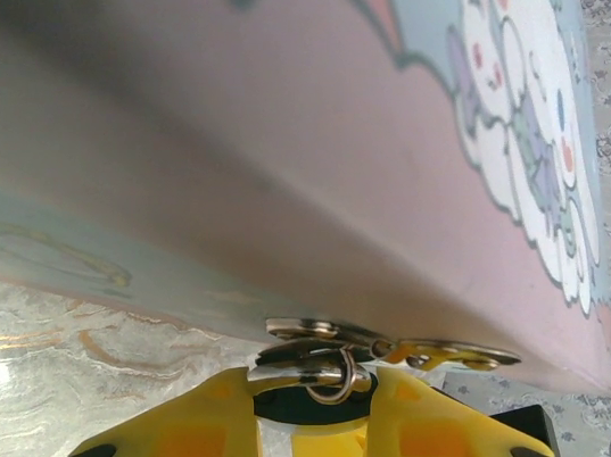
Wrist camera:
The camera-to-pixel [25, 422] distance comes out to 13.3 centimeters.
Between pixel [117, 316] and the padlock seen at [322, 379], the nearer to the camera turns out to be the padlock seen at [322, 379].
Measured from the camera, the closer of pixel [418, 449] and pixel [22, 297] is pixel [418, 449].
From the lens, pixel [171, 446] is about 6.4 centimeters away.
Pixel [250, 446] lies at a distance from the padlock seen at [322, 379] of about 1.8 centimeters.
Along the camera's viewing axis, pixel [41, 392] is 13.5 centimeters out.
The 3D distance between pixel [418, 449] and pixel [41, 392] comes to 12.1 centimeters.
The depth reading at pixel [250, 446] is 6.3 centimeters.
